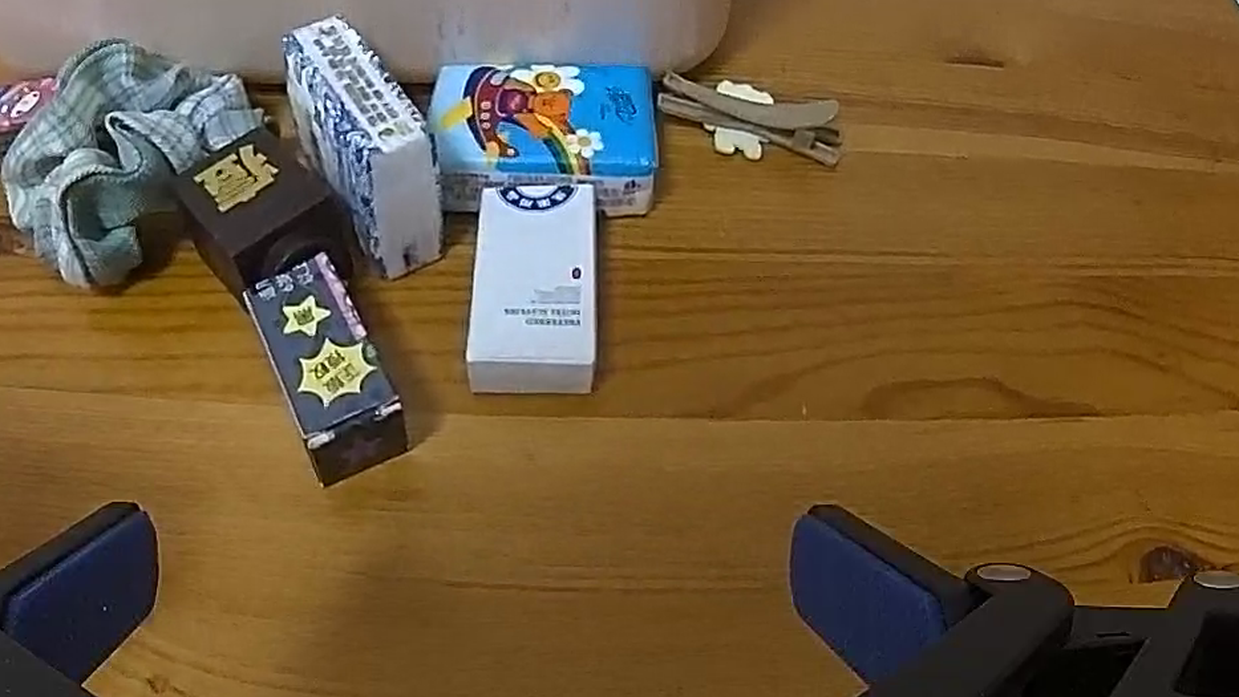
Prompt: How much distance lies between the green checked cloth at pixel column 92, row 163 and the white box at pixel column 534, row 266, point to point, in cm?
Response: Straight line: 12.3cm.

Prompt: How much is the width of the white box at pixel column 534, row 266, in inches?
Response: 1.2in, roughly.

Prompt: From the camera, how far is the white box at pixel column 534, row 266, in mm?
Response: Looks like 258mm.

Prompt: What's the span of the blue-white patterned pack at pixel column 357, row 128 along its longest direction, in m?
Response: Around 0.077m long.

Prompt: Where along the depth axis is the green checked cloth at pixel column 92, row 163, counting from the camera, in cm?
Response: About 25.5cm from the camera.

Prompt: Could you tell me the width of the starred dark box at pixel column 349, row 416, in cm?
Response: 2.4cm, roughly.

